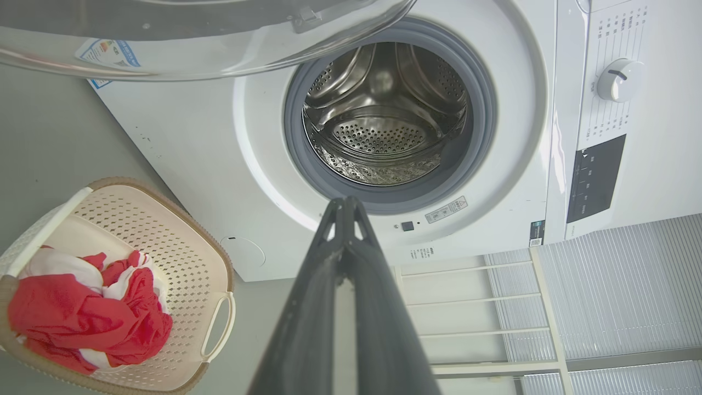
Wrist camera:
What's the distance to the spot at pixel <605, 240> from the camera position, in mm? The camera is 1786 millimeters from the spot at pixel <605, 240>.
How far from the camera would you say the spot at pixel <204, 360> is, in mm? It's roughly 420 millimeters from the lens.
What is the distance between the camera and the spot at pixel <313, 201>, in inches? It's roughly 21.8 inches from the lens.
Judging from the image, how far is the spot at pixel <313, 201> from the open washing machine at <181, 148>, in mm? I get 265 millimeters.
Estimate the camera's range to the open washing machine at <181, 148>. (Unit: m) That's 0.497 meters.
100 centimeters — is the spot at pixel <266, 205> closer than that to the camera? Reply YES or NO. YES
